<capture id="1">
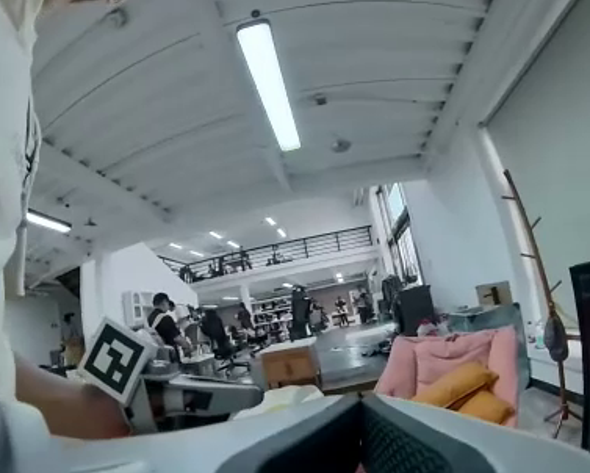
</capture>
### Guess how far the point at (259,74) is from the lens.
142 centimetres.

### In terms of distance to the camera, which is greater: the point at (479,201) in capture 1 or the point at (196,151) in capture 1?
The point at (196,151) in capture 1.

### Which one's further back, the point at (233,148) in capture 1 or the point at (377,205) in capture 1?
The point at (377,205) in capture 1.

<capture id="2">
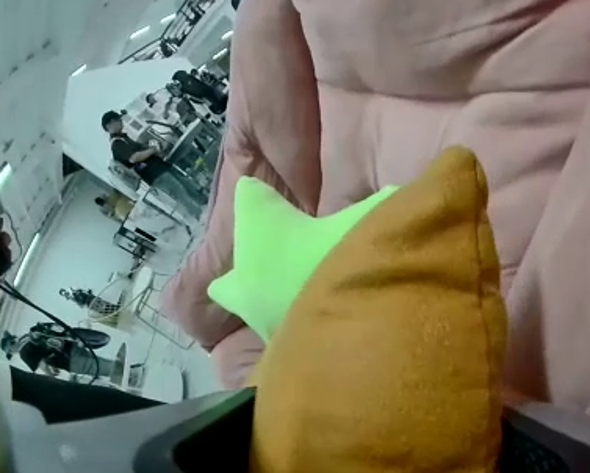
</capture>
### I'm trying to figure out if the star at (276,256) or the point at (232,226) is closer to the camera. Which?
The star at (276,256).

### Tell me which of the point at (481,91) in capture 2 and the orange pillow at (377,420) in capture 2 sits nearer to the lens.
The orange pillow at (377,420) in capture 2.

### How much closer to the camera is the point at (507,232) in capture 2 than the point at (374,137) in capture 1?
243 centimetres.

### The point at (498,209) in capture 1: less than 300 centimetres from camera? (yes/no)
Yes.

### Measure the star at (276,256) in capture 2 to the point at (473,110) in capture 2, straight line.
26 centimetres.

